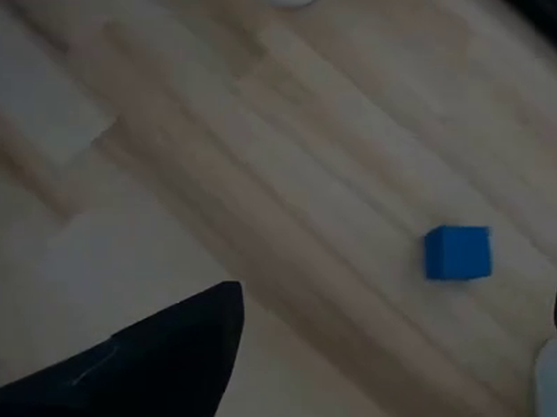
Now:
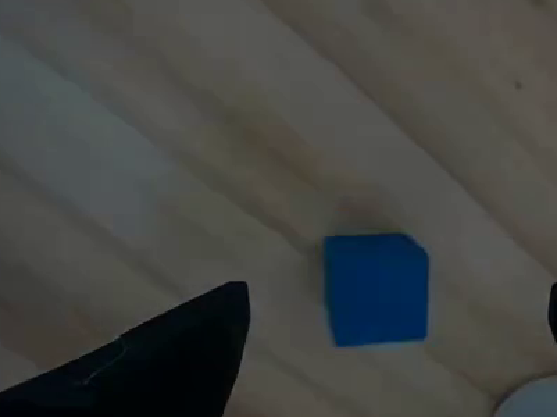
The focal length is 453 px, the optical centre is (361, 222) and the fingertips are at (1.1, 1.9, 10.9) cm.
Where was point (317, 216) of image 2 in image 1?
[419, 215]
